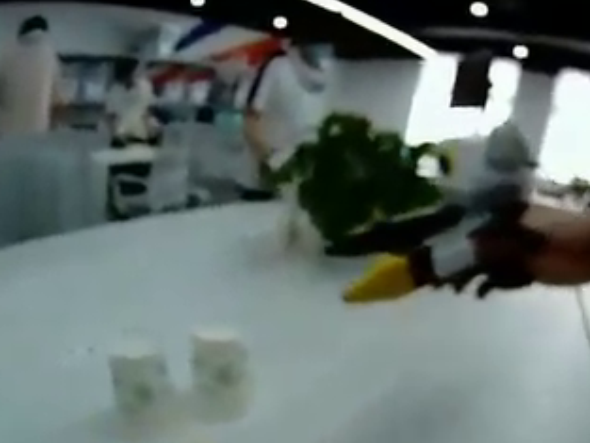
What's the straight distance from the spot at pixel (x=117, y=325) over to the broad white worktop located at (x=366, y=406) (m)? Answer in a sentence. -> The broad white worktop located at (x=366, y=406) lies at a distance from the spot at pixel (x=117, y=325) of about 0.367 m.
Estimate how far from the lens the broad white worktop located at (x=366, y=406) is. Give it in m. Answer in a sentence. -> The photo places the broad white worktop located at (x=366, y=406) at a depth of 0.385 m.
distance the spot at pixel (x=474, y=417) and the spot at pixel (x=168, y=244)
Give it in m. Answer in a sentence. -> Taking depth into account, the spot at pixel (x=474, y=417) and the spot at pixel (x=168, y=244) are 0.736 m apart.
